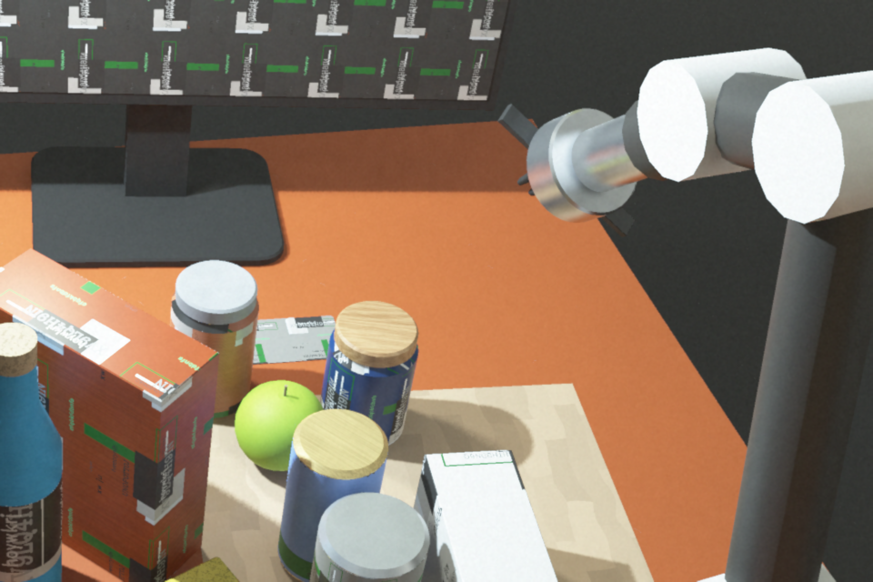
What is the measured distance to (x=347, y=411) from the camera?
1.081 meters

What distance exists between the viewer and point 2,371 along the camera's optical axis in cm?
92.4

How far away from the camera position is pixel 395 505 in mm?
1037

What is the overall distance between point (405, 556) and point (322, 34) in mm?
514

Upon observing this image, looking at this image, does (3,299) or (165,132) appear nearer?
(3,299)

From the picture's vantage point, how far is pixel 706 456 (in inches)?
50.46

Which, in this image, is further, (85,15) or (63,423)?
(85,15)

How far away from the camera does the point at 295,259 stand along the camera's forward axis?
1.393 m

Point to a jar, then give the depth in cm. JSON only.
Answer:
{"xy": [220, 324], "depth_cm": 115.7}

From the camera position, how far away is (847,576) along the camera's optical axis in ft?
7.175

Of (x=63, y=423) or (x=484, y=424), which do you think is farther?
(x=484, y=424)

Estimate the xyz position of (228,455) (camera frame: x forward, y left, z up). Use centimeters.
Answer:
(119.7, 16.1, -12.7)

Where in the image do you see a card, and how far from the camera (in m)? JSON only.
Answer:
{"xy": [293, 339], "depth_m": 1.309}

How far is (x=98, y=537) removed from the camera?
1077mm

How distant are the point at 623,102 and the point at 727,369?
77.1 centimetres

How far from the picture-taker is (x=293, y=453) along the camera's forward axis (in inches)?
41.54

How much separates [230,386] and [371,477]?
198 mm

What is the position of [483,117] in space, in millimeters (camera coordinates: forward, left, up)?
(2946, -89, 330)

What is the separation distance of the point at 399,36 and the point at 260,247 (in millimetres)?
225
